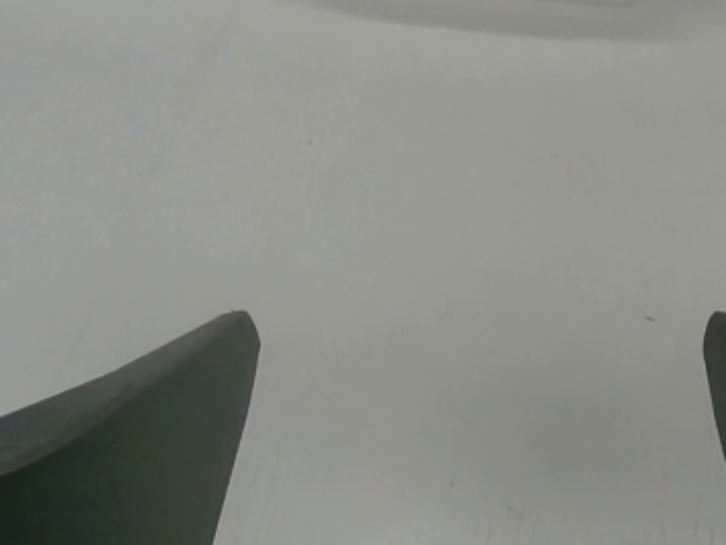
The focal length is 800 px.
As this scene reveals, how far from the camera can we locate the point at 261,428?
15.42 inches

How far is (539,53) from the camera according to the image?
0.467 metres

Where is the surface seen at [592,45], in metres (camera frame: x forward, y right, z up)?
(0.463, 0.140, 0.139)

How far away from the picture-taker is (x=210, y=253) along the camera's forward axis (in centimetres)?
44.3

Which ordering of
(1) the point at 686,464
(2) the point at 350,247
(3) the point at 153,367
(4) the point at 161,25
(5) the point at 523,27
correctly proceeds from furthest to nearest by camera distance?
(4) the point at 161,25 > (5) the point at 523,27 > (2) the point at 350,247 > (1) the point at 686,464 > (3) the point at 153,367

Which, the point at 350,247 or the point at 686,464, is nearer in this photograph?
the point at 686,464

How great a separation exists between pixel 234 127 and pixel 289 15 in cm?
9.2

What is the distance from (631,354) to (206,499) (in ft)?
0.933

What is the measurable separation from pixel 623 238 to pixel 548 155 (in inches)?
2.61

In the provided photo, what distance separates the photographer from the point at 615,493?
0.345 meters

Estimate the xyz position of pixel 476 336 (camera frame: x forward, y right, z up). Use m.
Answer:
(0.391, 0.057, -0.030)

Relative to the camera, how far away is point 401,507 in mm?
361

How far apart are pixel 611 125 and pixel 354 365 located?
0.197 meters

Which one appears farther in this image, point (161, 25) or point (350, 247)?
point (161, 25)

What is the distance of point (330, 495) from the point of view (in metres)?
0.370

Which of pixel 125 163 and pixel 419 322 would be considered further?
pixel 125 163

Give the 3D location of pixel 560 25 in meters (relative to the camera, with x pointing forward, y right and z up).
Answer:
(0.474, 0.122, 0.154)

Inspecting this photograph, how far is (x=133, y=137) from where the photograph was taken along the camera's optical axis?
493mm

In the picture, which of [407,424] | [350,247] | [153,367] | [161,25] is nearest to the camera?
[153,367]

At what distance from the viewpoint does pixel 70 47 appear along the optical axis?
0.540 m

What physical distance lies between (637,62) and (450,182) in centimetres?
13.8

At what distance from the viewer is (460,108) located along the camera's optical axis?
45.9 centimetres
